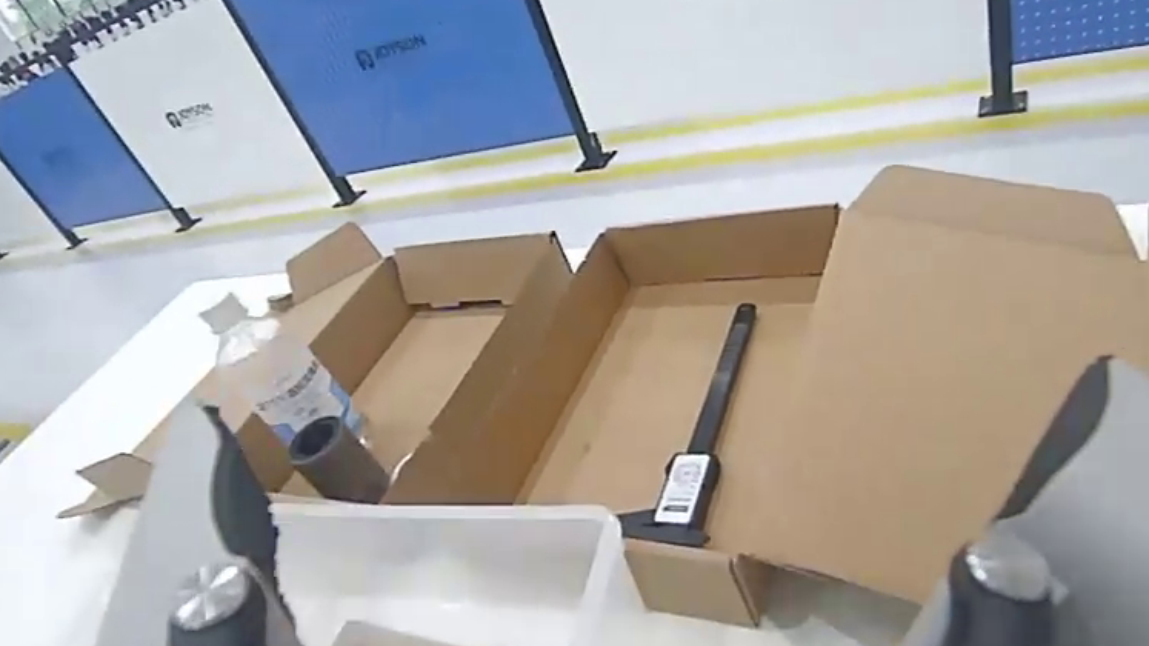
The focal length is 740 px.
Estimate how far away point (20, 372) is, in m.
3.62
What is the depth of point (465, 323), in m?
0.76
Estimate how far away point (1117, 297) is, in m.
0.47
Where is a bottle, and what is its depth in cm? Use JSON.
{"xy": [266, 366], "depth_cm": 57.3}
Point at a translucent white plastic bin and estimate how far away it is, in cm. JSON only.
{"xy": [512, 582], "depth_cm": 45.8}
